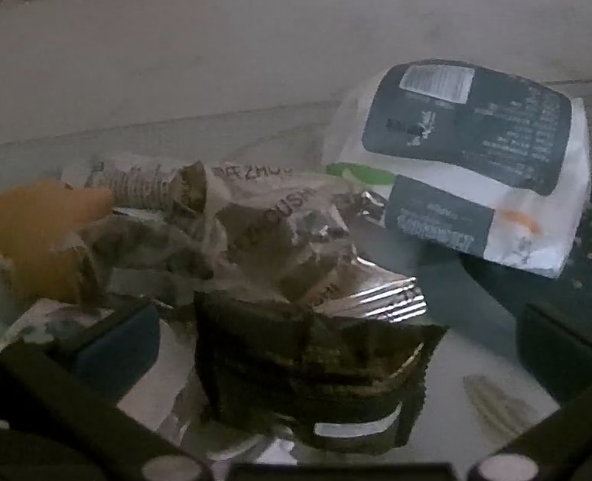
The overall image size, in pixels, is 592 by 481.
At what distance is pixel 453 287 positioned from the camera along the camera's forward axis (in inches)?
8.69

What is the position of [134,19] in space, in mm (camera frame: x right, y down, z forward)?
(-147, -193, 470)

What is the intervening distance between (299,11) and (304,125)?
18.5 centimetres

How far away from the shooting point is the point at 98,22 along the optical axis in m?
0.471

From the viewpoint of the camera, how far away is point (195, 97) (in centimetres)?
36.1

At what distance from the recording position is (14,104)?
368 mm

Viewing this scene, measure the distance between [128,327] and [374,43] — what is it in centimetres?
35.7

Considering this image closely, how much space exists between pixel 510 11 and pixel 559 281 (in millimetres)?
344

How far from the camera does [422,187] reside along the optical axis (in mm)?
210

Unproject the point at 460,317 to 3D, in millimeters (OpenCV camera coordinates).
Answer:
(63, 31, 214)

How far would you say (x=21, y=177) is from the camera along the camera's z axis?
30.4 cm

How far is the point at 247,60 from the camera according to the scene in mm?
397

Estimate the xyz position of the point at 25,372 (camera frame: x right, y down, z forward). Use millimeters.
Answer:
(-42, 21, 80)

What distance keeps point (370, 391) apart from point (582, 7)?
511 mm

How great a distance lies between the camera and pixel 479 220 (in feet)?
0.678

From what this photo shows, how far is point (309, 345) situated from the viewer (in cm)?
11.6
